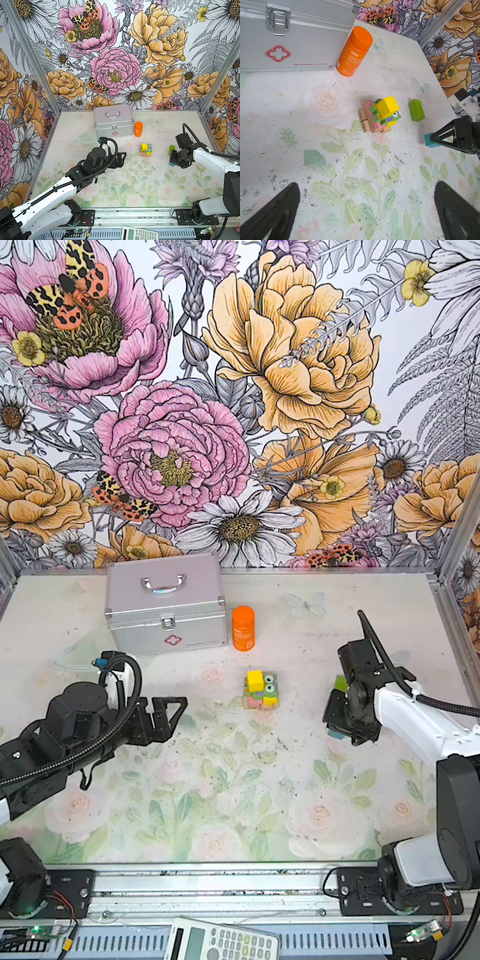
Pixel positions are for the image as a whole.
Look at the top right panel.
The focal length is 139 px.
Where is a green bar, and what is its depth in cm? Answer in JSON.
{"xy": [416, 110], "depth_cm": 43.5}
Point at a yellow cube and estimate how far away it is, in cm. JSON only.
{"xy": [387, 106], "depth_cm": 27.8}
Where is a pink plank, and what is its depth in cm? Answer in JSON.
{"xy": [371, 114], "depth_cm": 31.8}
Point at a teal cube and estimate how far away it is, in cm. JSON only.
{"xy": [428, 140], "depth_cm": 39.2}
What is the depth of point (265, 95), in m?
0.258
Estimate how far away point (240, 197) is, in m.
0.188
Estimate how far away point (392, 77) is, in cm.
49.1
